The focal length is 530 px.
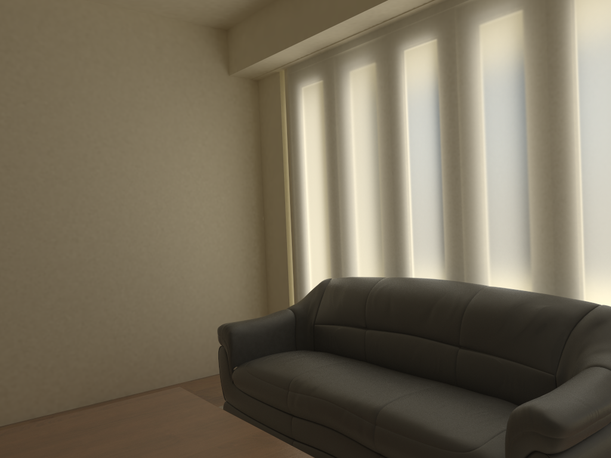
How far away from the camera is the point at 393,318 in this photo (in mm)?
3065

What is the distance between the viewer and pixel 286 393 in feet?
9.40

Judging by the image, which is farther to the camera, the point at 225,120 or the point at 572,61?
the point at 225,120

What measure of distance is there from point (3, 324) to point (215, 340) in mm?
1634

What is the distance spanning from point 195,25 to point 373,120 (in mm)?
1879

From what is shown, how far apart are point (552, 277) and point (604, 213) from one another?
1.37 feet

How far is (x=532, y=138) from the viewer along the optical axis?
9.17ft

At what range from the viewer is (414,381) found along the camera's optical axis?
267 cm

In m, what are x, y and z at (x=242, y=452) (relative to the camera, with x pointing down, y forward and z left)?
(0.80, 1.90, 0.23)

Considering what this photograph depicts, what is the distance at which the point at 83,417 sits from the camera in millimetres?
2327

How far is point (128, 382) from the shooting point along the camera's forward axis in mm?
4100

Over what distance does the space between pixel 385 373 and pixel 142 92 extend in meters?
2.87

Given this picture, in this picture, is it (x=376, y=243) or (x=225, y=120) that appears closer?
(x=376, y=243)

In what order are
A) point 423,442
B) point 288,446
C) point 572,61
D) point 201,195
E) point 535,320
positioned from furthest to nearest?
point 201,195 > point 572,61 > point 535,320 > point 423,442 > point 288,446

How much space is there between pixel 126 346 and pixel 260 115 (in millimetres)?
2306

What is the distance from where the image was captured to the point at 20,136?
3.66m

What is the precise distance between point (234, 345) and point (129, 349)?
1.19 m

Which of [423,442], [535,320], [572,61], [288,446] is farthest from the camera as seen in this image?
[572,61]

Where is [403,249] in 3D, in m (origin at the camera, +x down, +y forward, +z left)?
(0.14, 3.54, -0.65)

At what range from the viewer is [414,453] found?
216cm

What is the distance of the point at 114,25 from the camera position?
4.06 meters

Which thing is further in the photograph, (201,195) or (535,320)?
(201,195)

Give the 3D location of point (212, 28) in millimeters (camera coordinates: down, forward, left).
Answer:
(-1732, 4578, 808)
